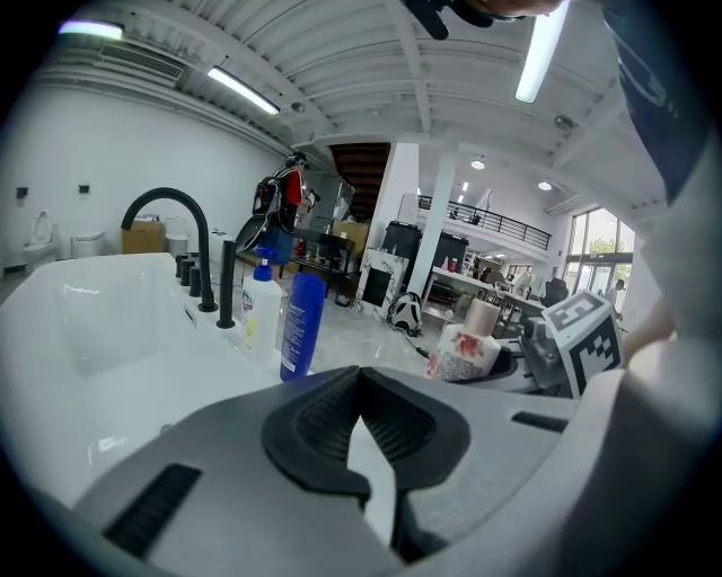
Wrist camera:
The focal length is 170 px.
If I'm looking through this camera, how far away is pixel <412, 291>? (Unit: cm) 235.5 cm
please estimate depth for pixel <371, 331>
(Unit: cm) 175.9 cm
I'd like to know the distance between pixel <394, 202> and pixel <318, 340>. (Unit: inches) 116.5 in
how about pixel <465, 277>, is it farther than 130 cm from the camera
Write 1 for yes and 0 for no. 1
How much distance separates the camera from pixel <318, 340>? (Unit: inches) 53.7 in
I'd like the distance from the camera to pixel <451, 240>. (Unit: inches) 91.3 in
